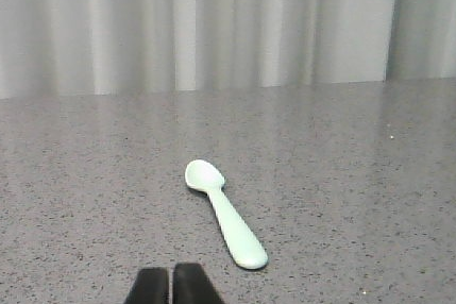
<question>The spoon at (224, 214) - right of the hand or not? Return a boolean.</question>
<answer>True</answer>
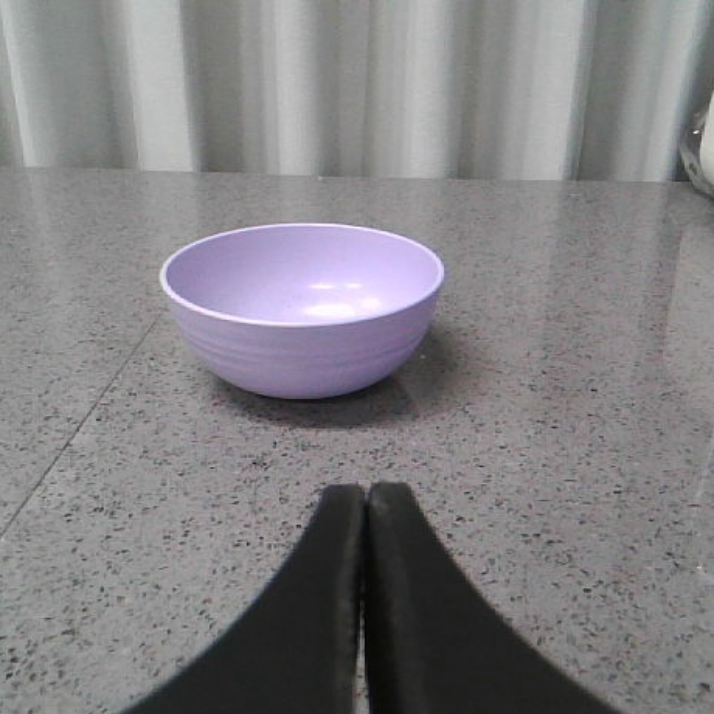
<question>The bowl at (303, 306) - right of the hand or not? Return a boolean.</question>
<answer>False</answer>
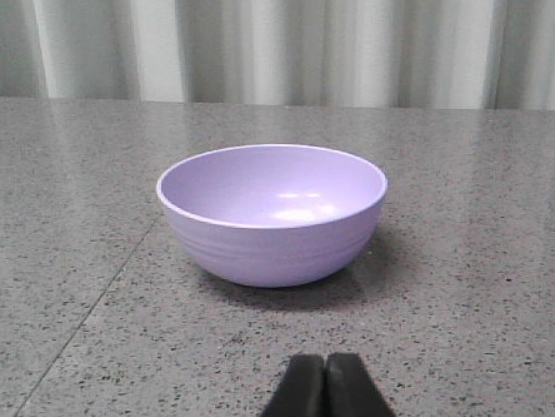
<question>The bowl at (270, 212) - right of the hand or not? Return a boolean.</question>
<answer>False</answer>
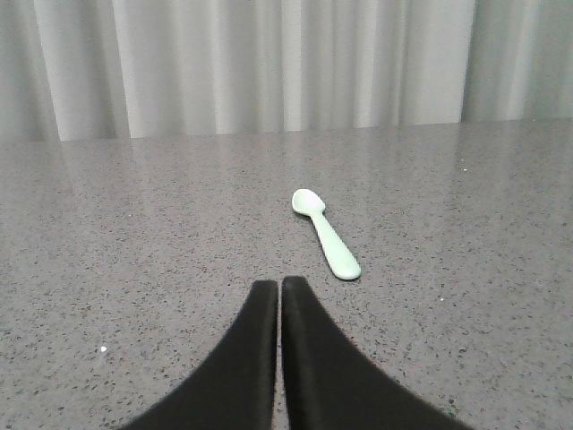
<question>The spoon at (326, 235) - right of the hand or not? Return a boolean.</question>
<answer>True</answer>
